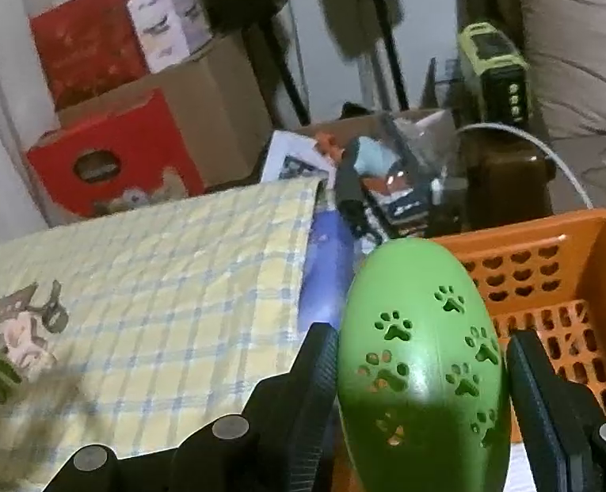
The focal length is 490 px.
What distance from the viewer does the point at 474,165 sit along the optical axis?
48.5 cm

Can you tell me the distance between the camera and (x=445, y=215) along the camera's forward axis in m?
0.633

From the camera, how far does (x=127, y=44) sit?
2.773ft

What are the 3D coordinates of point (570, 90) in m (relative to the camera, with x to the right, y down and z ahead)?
(0.440, -0.262, 0.698)

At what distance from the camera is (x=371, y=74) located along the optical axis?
3.864 ft

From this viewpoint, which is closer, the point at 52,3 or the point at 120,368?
the point at 120,368

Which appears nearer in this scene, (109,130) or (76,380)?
(76,380)

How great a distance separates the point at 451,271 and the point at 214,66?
2.758ft

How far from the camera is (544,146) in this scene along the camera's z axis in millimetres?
453

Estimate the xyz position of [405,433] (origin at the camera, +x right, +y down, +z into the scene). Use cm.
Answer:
(2.1, 4.2, 10.2)

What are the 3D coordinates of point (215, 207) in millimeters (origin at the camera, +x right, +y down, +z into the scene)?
(-99, -41, 541)

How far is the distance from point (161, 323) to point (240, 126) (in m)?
0.605

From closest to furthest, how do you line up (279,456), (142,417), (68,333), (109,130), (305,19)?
1. (279,456)
2. (142,417)
3. (68,333)
4. (109,130)
5. (305,19)

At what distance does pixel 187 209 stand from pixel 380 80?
797 millimetres

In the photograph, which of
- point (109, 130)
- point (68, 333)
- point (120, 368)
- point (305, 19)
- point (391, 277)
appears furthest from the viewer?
point (305, 19)

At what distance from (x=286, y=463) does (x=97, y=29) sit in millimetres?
956

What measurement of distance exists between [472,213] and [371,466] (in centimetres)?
50.3

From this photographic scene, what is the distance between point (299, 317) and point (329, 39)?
37.36 inches

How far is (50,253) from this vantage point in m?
0.609

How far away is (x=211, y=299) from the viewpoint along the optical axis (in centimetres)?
42.2

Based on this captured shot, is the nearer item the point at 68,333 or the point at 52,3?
the point at 68,333

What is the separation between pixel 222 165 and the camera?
0.958 metres

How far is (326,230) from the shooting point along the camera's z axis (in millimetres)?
469
